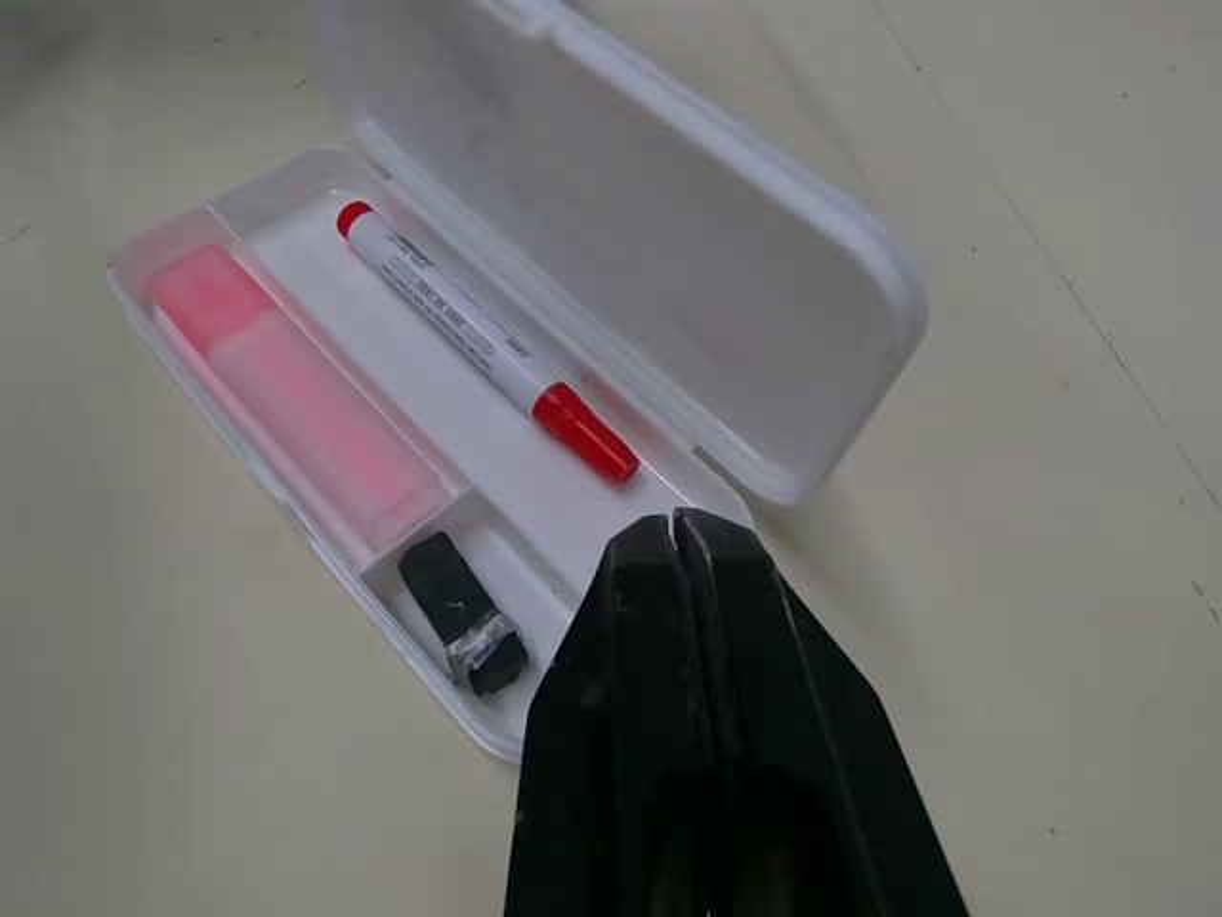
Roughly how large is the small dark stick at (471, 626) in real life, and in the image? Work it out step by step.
Physical size: about 4.0 cm
Edge pixels: (426, 538), (502, 686)
Size in the image = sqrt((502 - 426)^2 + (686 - 538)^2) = 166 px
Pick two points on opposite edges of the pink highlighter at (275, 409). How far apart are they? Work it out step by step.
Physical size: about 3.0 cm
Edge pixels: (246, 435), (329, 362)
Size in the image = sqrt((329 - 246)^2 + (435 - 362)^2) = 111 px
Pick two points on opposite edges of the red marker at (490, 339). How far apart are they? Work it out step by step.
Physical size: about 1.4 cm
Edge pixels: (471, 359), (503, 326)
Size in the image = sqrt((503 - 471)^2 + (359 - 326)^2) = 46 px
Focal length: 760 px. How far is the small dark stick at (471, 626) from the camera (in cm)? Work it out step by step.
Distance from the camera = focal length * physical size / size in the image = 760 * 4.0 / 166 = 18.3 cm
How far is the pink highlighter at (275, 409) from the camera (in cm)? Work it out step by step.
Distance from the camera = focal length * physical size / size in the image = 760 * 3.0 / 111 = 20.5 cm
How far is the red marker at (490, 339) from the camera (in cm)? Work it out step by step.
Distance from the camera = focal length * physical size / size in the image = 760 * 1.4 / 46 = 23.1 cm
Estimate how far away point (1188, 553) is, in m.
0.214
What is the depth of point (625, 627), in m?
0.070
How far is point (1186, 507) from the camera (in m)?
0.221
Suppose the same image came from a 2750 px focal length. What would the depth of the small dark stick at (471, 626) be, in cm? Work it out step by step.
Distance from the camera = focal length * physical size / size in the image = 2750 * 4.0 / 166 = 66.3 cm
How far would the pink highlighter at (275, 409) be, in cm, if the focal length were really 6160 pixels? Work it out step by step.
Distance from the camera = focal length * physical size / size in the image = 6160 * 3.0 / 111 = 166.5 cm
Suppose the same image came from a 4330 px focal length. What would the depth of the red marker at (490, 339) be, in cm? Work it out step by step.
Distance from the camera = focal length * physical size / size in the image = 4330 * 1.4 / 46 = 131.8 cm
